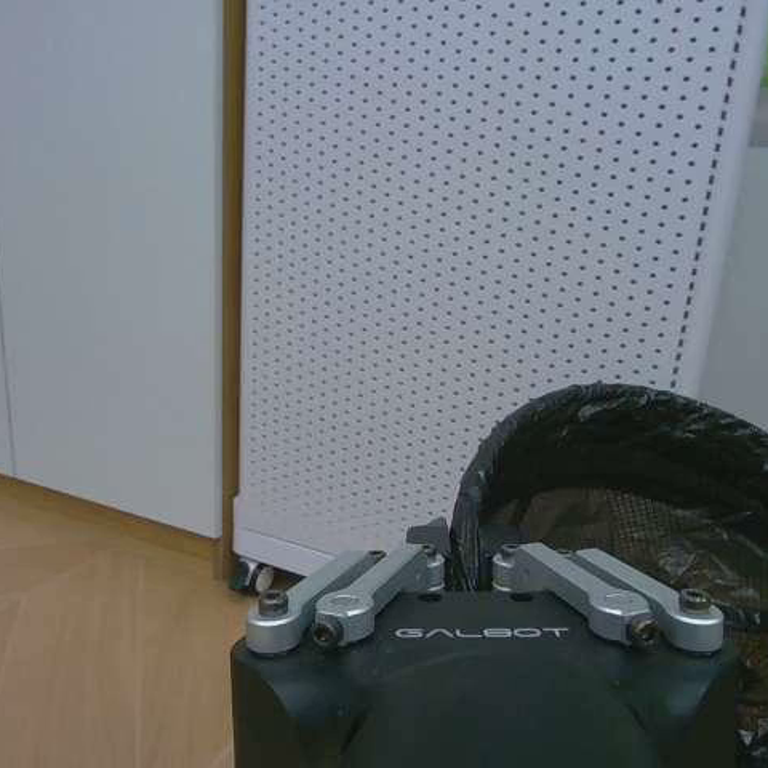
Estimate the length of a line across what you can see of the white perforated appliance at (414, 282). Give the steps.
Physical span ≈ 54.0 cm
Edge pixels: (243, 279), (716, 290)
Span in the image = √((716 − 243)² + (290 − 279)²) = 473 px
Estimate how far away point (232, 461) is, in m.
0.860
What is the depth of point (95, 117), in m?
0.806
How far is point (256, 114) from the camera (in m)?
0.733
